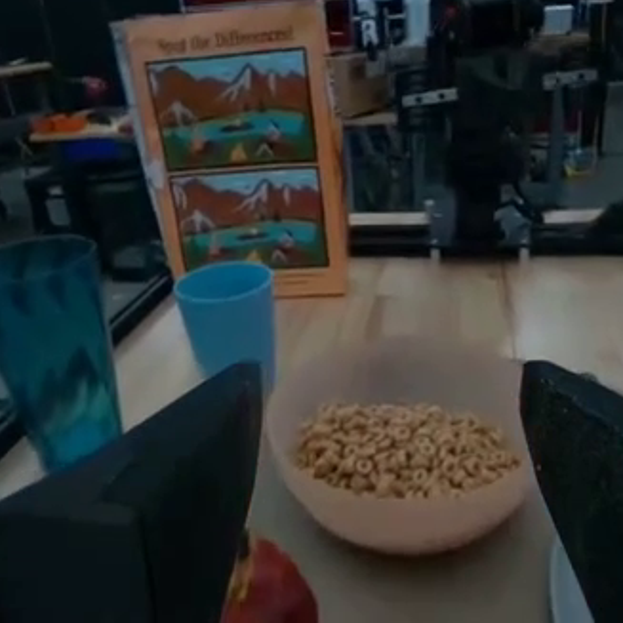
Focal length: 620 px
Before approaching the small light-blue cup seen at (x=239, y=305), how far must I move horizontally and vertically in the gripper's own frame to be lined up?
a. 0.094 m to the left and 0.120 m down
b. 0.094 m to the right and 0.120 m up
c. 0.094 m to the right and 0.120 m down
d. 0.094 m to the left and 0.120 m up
a. 0.094 m to the left and 0.120 m down
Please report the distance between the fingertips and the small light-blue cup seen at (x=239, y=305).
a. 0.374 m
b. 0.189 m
a. 0.374 m
